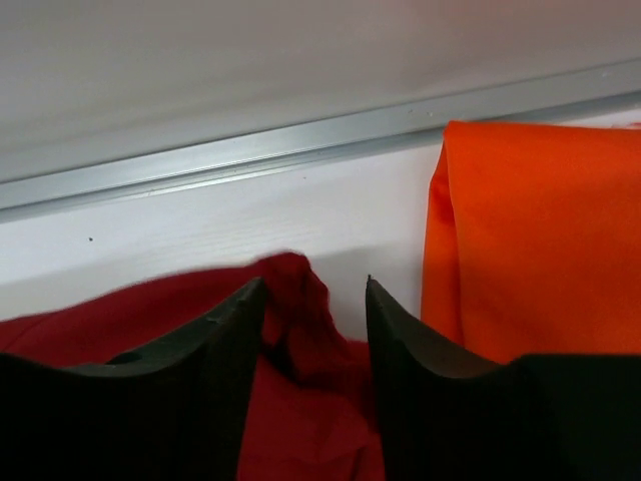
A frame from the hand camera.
What's the camera depth reading for point (51,48), in cm? 20.4cm.
How long would a straight line from point (484,246) to point (517,101) be, in cm? 12.1cm.
What's the camera depth reading for point (149,312), in cm? 23.8cm.
ok so point (484,246) and point (334,228), which one is further away from the camera in this shot Point (334,228).
distance from camera to point (63,117), in cm? 25.7cm.
Less than 20cm from the camera: is that where point (517,101) is? True or false? False.
Let me know whether point (234,354) is farther from the camera than 26cm. True or false? False.
What's the distance between point (149,312) and point (51,48), in cm? 15.3cm.
